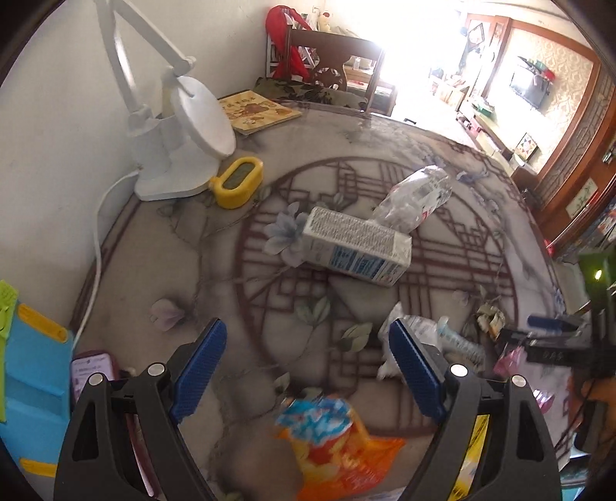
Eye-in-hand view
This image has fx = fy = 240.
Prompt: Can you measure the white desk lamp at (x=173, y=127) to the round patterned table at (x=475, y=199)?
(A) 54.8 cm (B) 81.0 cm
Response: (A)

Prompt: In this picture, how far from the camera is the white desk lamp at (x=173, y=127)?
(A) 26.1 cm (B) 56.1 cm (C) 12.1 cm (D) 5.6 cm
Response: (A)

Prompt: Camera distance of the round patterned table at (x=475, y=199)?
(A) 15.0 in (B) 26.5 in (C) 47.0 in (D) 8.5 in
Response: (A)

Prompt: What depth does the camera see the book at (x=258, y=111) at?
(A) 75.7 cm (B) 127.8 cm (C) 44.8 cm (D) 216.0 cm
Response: (C)

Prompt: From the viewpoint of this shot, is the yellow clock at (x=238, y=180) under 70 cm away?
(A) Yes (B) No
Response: (A)

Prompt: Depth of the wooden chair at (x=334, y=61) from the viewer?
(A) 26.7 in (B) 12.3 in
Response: (A)

